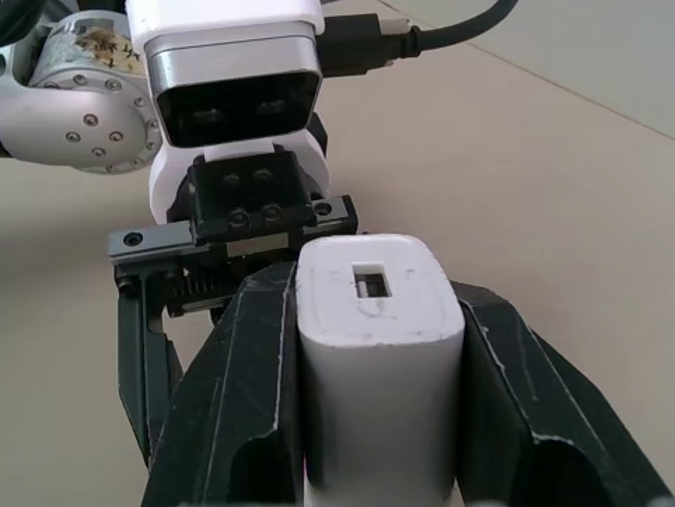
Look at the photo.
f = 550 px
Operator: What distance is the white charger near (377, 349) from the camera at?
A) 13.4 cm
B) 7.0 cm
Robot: B
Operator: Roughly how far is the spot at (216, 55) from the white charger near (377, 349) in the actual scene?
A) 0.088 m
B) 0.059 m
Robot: A
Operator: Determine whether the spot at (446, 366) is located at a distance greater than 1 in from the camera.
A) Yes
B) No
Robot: A
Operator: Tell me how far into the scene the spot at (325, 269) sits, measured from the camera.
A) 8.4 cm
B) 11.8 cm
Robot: A
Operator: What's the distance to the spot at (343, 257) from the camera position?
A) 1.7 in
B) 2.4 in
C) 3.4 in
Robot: C
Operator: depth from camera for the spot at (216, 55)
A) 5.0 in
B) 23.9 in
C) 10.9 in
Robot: A
